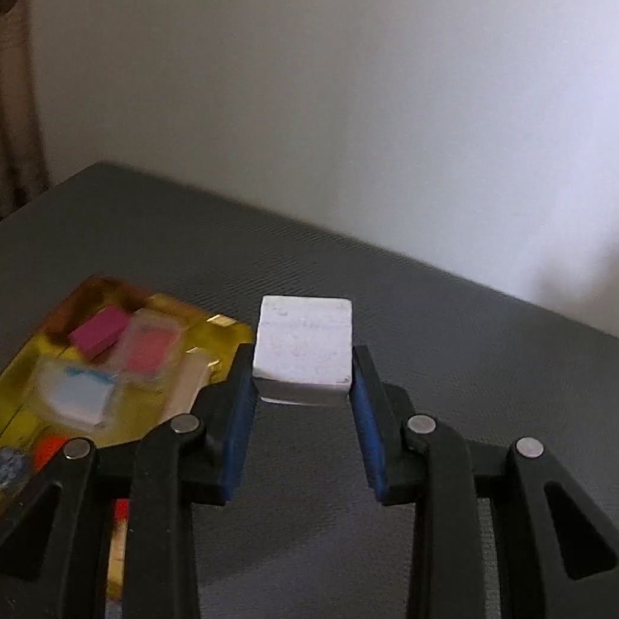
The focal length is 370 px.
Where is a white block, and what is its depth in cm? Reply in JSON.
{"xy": [304, 346], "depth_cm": 11.5}
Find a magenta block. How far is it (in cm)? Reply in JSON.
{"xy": [99, 328], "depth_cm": 32.3}
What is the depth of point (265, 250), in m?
0.489
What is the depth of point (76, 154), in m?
0.675
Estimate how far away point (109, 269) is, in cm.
41.9
